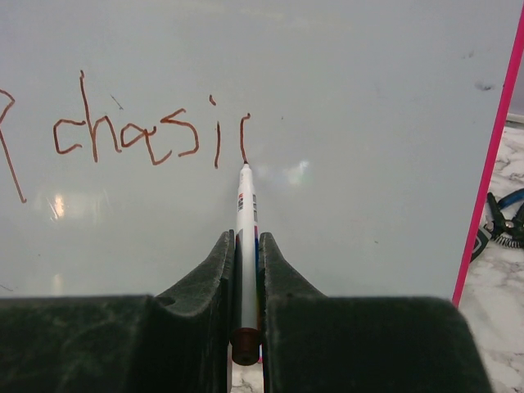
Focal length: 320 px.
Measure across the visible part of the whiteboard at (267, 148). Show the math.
Actual span ≈ 31.1 cm
Edge pixels: (6, 148), (486, 148)
Span in pixels = 486 − 6 = 480 px
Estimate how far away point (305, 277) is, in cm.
24.7
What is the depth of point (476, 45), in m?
0.170
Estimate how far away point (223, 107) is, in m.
0.194
